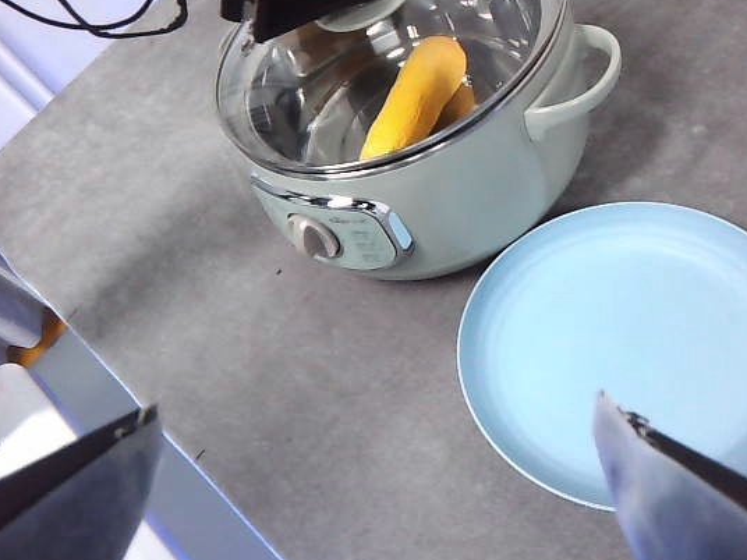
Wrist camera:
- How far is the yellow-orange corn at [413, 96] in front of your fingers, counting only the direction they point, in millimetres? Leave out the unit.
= 351
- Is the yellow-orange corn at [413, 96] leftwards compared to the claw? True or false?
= false
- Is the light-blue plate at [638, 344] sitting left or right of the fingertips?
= right
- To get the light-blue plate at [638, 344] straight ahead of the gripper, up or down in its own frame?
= down
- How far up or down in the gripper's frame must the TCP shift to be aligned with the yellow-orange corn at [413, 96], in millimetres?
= up 46
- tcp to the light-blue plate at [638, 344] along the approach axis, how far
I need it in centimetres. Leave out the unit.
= 23.6
